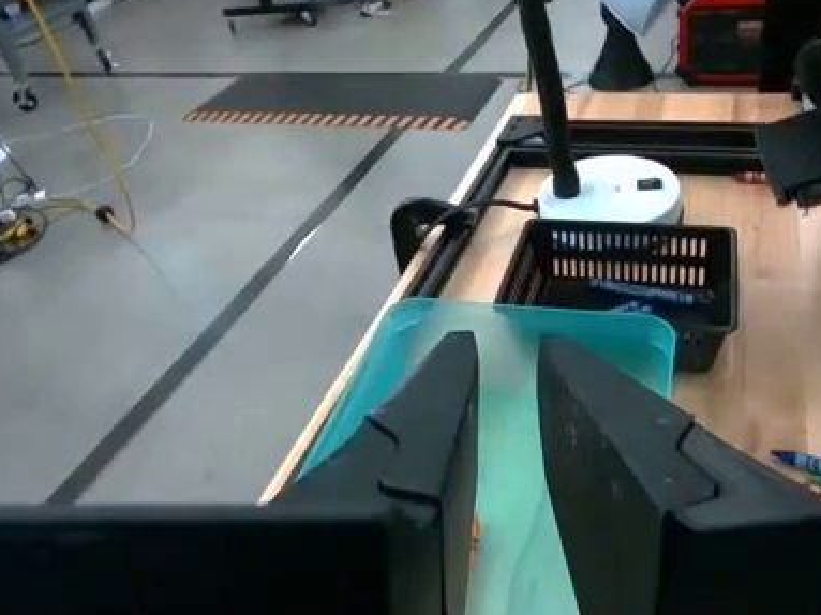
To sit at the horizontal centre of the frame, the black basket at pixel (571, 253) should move left.
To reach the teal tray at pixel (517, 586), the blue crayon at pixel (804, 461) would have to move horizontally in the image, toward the left.
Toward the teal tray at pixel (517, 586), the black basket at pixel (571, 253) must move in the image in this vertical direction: down.
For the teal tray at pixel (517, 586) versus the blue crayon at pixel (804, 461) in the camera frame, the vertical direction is down.
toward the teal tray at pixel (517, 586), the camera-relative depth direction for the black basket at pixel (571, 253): closer
